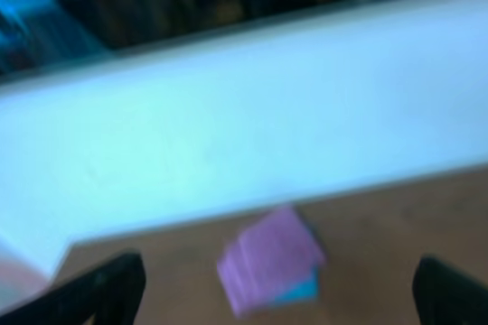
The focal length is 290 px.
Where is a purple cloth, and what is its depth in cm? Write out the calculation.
Position in the image: (269, 261)
Opposite edges: (223, 285), (310, 233)
Size in the image = √((310 − 223)² + (285 − 233)²) = 101 px
Real size ≈ 18.5 cm
Depth = focal length × real size / size in the image = 290 × 18.5 / 101 = 53.1 cm
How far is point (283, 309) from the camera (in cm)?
52.4
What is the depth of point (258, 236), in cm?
53.9
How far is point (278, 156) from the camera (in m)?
0.670
